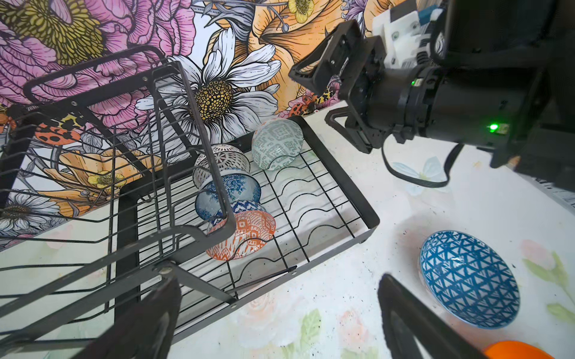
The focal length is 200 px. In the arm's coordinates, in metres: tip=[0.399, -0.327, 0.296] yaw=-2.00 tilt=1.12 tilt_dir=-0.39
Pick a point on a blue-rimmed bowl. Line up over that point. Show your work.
Blue-rimmed bowl: at (242, 186)
Going straight down, the gripper lands at: (294, 323)
Gap right in the image ≈ -0.092 m
Gap up in the image ≈ 0.214 m
Image right, in the arm's axes = (cos(yaw), sin(yaw)) = (cos(-2.00), sin(-2.00)) = (-0.416, -0.909)
Image up, in the arm's axes = (-sin(yaw), cos(yaw)) = (0.909, -0.416)
Move = gap right * image right + gap up * image up = -0.092 * (-0.416, -0.909) + 0.214 * (0.909, -0.416) = (0.233, -0.005) m
New position = tip + move = (0.399, -0.327) + (0.233, -0.005) = (0.632, -0.332) m
Length of the move = sqrt(0.233^2 + (-0.005)^2) = 0.233 m
Lined up to begin with (within 0.02 m)? 0.233 >= 0.02, so no
